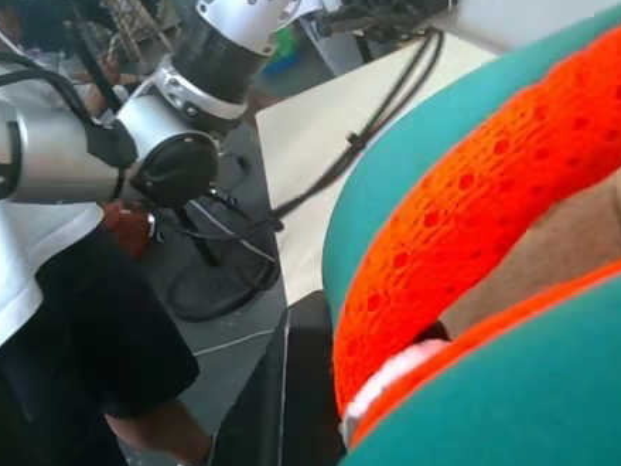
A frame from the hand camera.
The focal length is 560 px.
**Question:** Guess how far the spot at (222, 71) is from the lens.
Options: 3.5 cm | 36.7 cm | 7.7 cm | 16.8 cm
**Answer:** 36.7 cm

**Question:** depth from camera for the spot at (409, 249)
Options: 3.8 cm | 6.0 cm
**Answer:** 6.0 cm

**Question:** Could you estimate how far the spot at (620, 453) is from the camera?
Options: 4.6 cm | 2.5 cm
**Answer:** 4.6 cm

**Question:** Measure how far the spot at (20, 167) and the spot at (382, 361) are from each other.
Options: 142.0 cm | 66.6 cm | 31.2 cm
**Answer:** 31.2 cm

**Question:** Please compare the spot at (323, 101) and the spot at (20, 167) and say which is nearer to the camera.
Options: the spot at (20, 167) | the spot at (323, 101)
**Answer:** the spot at (20, 167)

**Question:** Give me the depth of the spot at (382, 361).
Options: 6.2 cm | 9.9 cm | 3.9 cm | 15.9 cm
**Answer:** 6.2 cm

